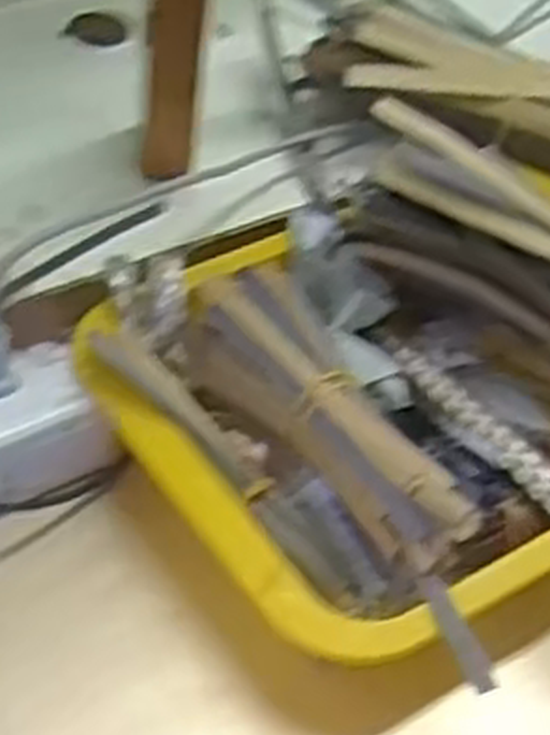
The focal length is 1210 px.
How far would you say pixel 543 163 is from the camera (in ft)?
1.95

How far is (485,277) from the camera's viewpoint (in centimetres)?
51.8

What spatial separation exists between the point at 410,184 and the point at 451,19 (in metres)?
0.13

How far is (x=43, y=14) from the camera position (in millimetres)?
661

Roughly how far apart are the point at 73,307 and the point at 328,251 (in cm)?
11.0

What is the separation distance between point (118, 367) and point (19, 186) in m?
0.15

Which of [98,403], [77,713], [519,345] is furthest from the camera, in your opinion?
[519,345]

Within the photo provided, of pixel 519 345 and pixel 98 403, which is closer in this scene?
pixel 98 403

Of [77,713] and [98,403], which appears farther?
[98,403]

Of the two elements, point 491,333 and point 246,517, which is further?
point 491,333

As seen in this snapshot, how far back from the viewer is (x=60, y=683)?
431 millimetres

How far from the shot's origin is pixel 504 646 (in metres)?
0.44

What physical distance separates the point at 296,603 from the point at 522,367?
0.604ft

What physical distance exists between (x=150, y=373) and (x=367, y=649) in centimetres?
14.3

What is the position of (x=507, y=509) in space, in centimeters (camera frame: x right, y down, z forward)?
(8.7, 5.4, 45.7)

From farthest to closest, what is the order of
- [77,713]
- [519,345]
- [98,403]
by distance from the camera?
[519,345] → [98,403] → [77,713]

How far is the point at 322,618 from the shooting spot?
40.8 centimetres

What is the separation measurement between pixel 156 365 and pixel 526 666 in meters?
0.19

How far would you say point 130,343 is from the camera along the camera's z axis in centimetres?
48.1

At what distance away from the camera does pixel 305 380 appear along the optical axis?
470mm

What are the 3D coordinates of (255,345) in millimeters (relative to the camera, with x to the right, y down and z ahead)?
(-8, -8, 480)

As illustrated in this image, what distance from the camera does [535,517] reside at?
45.3 centimetres

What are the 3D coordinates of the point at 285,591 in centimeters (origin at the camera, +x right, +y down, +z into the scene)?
(0.4, 7.8, 41.5)
